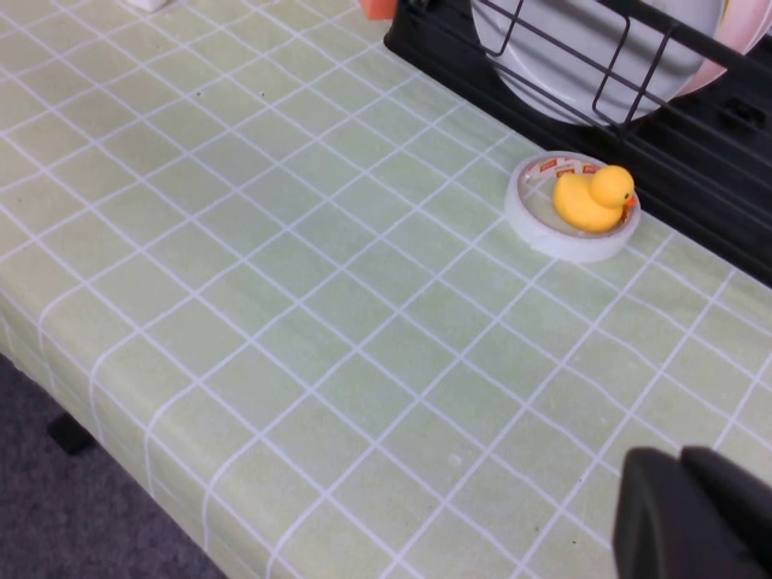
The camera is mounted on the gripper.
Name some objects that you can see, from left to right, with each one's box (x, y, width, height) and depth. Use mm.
black dish rack: [385, 0, 387, 287], 544 mm
white plate: [472, 0, 252, 124], 529 mm
white plastic object: [505, 152, 137, 111], 527 mm
yellow rubber duck: [554, 165, 80, 68], 509 mm

